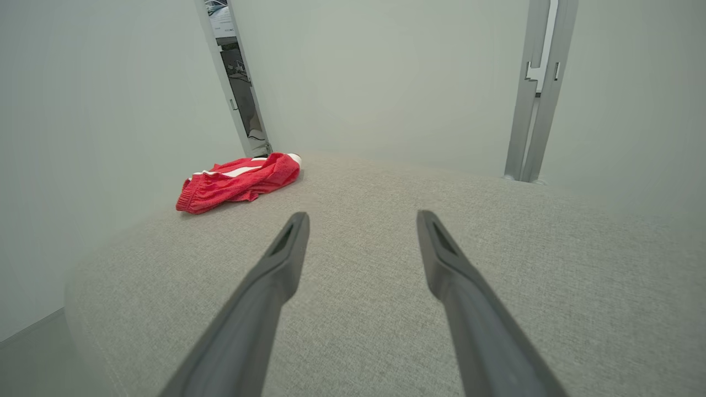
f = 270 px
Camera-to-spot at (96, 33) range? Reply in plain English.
By my estimate, the spot at (96, 33) is 24.8 in from the camera.
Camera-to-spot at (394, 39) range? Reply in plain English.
By my estimate, the spot at (394, 39) is 28.0 in from the camera.
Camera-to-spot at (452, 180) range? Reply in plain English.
By my estimate, the spot at (452, 180) is 17.0 in from the camera.
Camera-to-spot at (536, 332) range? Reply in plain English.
By my estimate, the spot at (536, 332) is 7.9 in from the camera.
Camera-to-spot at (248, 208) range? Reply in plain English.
By my estimate, the spot at (248, 208) is 16.9 in from the camera.
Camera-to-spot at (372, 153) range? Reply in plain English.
By my estimate, the spot at (372, 153) is 36.7 in from the camera.
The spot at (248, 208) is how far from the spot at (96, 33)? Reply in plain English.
As the crow flies, the spot at (96, 33) to the spot at (248, 208) is 25.7 in.
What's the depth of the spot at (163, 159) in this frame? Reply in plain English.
Measured from the camera, the spot at (163, 159) is 32.0 in away.
